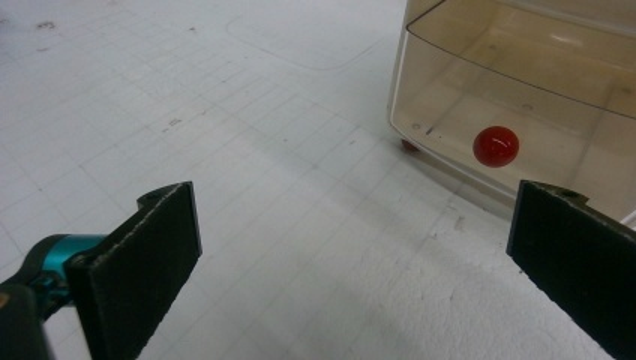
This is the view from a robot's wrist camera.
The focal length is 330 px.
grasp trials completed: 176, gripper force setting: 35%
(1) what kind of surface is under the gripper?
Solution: White surface with faint grid lines
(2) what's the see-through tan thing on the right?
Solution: A plastic drawer or bin
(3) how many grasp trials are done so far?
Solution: 176 grasp trials have been completed.
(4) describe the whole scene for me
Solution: Two dark gripper fingers reach in from the left and right edges over a scuffed white surface with faint grid lines. At the upper right is a translucent tan plastic drawer or container with a shiny round red knob on its front. The rest of the surface is mostly clear.
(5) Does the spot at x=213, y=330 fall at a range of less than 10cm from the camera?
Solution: no
